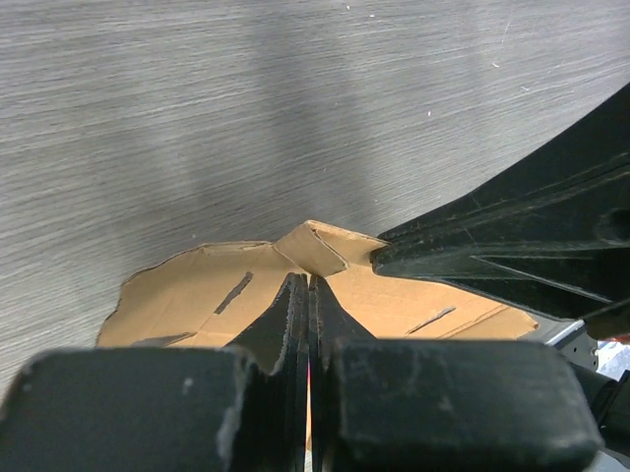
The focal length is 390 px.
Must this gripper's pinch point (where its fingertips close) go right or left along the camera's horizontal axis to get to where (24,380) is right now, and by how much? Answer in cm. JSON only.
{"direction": "left", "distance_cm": 2.1}

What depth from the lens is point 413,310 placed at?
0.206 meters

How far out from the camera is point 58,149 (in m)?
0.210

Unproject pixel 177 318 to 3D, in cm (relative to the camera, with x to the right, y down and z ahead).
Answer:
(-6.6, 3.8, 18.3)

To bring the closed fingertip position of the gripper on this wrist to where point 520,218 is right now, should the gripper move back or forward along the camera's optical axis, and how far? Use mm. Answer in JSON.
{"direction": "back", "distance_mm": 34}

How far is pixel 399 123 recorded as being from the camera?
315mm

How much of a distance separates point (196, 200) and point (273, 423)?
0.692 feet

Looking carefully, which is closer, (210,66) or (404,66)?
(210,66)

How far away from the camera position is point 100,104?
216 mm

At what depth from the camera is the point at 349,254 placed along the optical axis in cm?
14.6

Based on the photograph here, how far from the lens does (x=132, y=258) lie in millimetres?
235

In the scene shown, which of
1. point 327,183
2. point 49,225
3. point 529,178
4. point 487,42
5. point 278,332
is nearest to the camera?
point 278,332

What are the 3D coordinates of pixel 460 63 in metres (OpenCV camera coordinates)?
(0.127, -0.154, 0.338)

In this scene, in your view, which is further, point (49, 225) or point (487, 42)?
point (487, 42)

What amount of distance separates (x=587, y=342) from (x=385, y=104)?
413 mm

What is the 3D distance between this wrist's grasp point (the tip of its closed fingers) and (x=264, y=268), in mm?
18

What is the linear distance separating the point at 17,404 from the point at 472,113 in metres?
0.384

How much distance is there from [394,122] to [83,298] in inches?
9.99

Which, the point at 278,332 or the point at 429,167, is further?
the point at 429,167

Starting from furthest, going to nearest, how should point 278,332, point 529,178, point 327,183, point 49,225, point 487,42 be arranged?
point 487,42 > point 327,183 > point 49,225 > point 529,178 > point 278,332

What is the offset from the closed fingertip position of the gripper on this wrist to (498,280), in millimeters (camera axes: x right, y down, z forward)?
(75, -1, 2)

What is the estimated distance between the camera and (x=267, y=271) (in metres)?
0.150

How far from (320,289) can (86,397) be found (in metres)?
0.094

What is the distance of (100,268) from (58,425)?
0.737 ft

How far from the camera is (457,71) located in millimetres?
337

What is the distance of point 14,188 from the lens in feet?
0.666

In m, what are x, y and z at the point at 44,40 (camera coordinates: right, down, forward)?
(-0.143, -0.104, 0.201)
